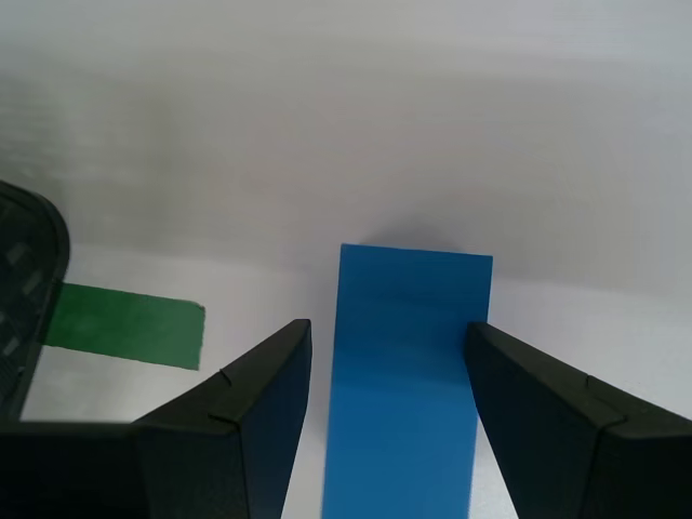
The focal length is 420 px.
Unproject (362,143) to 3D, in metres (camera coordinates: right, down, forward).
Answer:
(0.004, -0.042, 0.150)

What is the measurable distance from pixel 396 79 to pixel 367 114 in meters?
0.02

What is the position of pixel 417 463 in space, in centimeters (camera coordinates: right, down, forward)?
(1.8, 5.4, 11.2)

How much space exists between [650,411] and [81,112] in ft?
0.64

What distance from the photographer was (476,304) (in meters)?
0.11

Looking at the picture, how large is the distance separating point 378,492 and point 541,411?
0.203ft

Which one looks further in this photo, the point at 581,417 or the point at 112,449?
the point at 581,417

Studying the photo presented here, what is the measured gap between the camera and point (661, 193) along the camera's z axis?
5.49 inches

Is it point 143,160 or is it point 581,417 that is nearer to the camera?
point 581,417

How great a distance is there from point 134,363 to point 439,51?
0.16m

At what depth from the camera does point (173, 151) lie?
0.517 ft

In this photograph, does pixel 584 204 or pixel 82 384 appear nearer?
pixel 584 204

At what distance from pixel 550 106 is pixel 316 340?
116mm

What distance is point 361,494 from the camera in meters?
0.11

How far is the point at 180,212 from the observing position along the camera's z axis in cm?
15.8

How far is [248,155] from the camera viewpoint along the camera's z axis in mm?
155

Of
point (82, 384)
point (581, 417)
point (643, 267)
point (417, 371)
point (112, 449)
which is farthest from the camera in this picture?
point (82, 384)

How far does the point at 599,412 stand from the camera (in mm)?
60

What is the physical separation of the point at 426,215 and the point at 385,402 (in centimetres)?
6.8

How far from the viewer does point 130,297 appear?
0.16m

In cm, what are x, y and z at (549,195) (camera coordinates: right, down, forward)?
(6.8, -2.3, 14.4)

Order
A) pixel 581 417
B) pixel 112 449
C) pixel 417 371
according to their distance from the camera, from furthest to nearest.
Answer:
pixel 417 371, pixel 581 417, pixel 112 449

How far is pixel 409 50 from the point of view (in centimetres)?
14.6
